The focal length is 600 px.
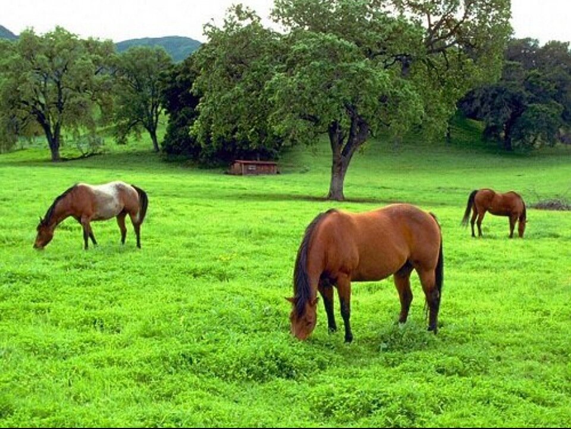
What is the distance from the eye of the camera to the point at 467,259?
13.6 meters

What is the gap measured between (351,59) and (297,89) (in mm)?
2986

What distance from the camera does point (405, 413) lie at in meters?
5.68

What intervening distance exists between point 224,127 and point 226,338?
21.8 metres

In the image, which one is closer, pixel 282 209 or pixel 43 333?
pixel 43 333

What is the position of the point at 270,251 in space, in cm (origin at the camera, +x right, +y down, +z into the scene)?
(-34, 84, 1353)

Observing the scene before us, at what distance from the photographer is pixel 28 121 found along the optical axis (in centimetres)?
4800

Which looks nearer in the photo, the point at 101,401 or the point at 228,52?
the point at 101,401

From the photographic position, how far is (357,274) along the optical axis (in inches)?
318

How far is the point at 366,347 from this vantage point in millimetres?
7617

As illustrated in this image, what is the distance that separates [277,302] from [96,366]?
3376 millimetres

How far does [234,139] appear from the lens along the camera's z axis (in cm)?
4528

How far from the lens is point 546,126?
185ft

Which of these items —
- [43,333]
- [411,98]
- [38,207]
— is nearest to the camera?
[43,333]

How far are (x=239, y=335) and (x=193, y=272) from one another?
12.8ft

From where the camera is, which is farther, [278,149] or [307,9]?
[278,149]

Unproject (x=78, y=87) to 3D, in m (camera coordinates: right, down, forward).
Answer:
(-16.85, -10.27, 48.91)

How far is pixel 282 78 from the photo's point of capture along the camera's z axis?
25.0 metres

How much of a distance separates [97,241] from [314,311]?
849 cm

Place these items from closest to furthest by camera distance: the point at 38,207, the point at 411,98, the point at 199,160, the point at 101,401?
the point at 101,401
the point at 38,207
the point at 411,98
the point at 199,160

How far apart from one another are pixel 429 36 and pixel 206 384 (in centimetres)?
2682

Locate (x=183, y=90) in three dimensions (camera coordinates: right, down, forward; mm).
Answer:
(-8157, -9917, 48125)

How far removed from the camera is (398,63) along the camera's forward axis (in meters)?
29.8
